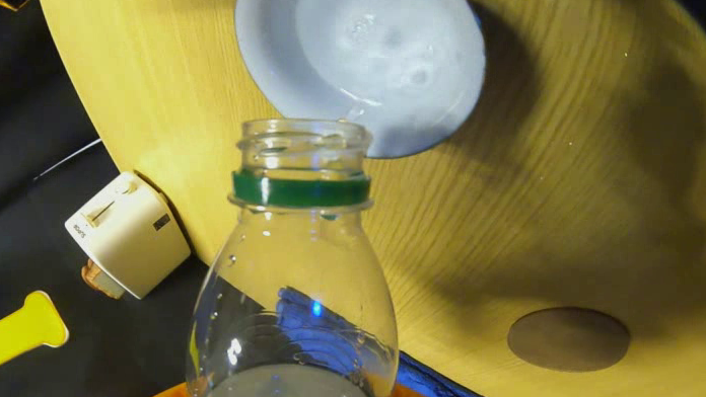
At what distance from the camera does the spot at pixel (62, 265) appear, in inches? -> 15.4 in
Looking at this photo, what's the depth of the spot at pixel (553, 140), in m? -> 0.112 m
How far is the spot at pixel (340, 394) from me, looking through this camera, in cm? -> 6.8 cm
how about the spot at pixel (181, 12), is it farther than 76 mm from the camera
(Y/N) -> Y
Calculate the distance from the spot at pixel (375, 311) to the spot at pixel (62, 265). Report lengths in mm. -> 608 mm
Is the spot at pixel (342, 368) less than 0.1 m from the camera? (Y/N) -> Y
